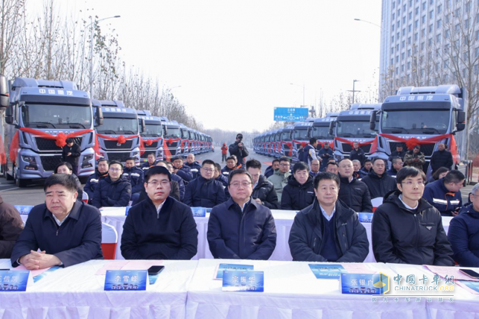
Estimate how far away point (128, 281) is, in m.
2.434
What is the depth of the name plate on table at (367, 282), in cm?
240.8
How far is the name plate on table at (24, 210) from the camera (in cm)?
489.1
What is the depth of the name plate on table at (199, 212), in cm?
499.6
